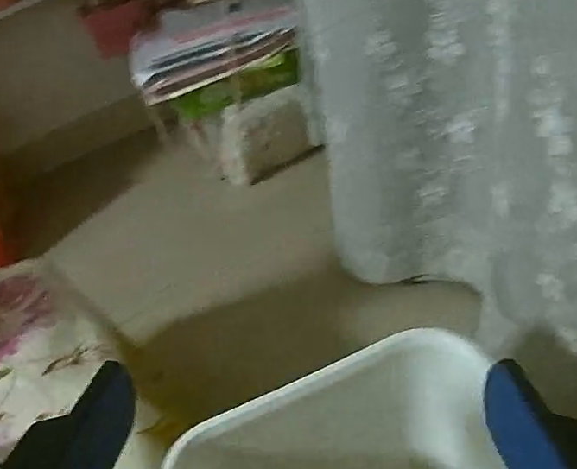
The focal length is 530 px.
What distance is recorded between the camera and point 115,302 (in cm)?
86.1

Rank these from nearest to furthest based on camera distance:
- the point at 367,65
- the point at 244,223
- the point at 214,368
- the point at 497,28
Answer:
1. the point at 497,28
2. the point at 367,65
3. the point at 214,368
4. the point at 244,223

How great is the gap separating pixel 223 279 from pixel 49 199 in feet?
1.91

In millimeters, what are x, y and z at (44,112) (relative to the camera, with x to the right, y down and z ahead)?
(-598, -295, 1183)

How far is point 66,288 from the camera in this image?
515 millimetres

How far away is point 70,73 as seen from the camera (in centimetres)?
116.4

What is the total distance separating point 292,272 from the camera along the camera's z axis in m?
0.81

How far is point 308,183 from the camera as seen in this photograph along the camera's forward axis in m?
0.98

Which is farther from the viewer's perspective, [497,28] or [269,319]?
[269,319]

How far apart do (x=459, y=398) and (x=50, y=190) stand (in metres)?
1.11

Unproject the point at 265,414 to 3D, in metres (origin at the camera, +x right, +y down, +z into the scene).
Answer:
(-0.016, 0.120, 0.342)

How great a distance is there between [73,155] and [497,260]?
43.50 inches

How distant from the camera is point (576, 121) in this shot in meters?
0.31

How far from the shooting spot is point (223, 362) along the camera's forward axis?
0.71 metres

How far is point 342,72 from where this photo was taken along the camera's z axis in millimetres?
535

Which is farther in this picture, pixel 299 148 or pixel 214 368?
pixel 299 148

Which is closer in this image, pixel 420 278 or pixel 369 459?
pixel 369 459

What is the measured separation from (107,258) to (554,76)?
835mm

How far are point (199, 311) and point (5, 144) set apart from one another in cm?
75.5

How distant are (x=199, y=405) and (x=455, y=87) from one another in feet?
1.63

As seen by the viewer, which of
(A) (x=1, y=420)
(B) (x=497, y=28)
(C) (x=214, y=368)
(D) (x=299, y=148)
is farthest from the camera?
(D) (x=299, y=148)

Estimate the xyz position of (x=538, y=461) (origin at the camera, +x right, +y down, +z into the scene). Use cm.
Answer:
(4.5, 4.2, 8.3)

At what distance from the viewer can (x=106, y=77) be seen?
3.974 ft
